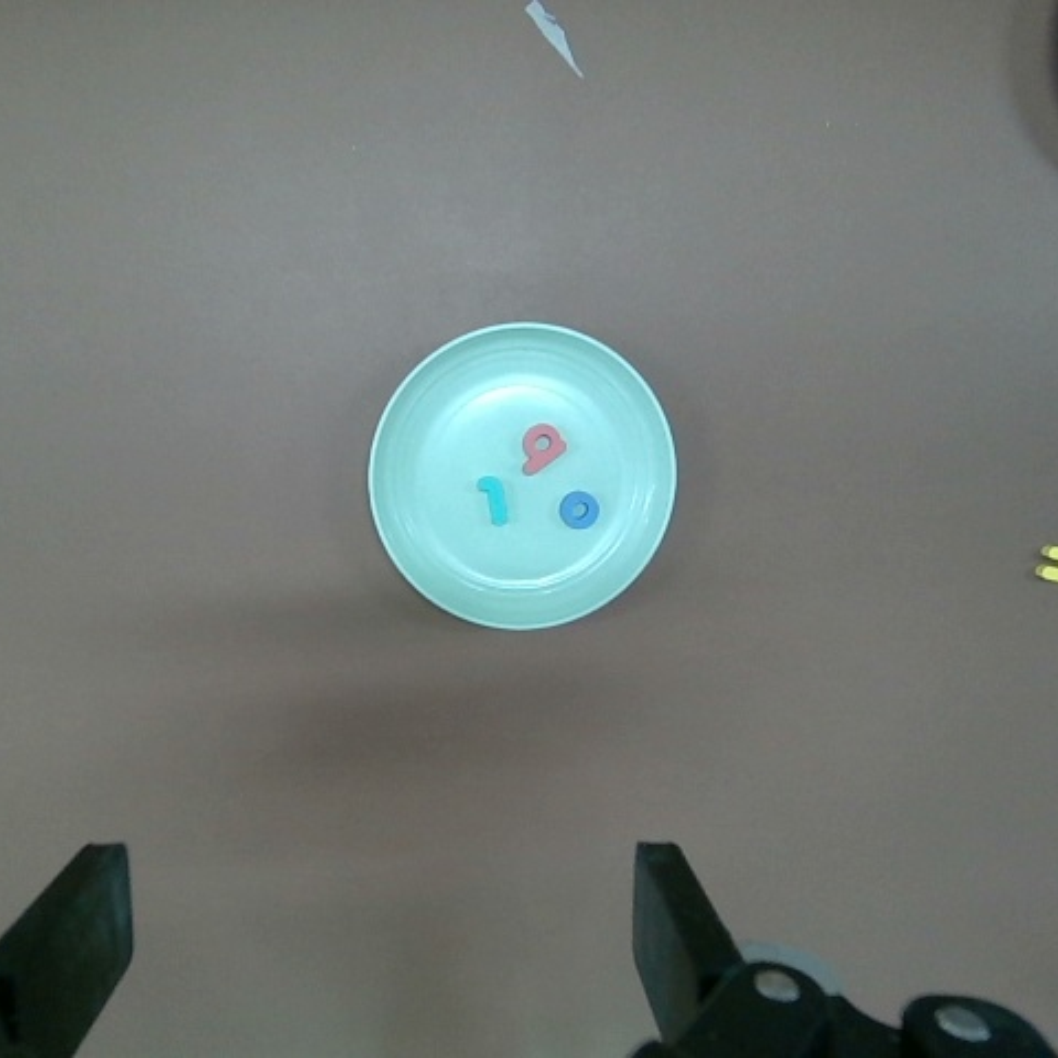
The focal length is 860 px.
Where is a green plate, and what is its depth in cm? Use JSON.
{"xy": [523, 461], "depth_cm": 56.6}
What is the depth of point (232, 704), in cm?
59.5
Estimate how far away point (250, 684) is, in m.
0.593
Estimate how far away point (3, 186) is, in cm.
53.9
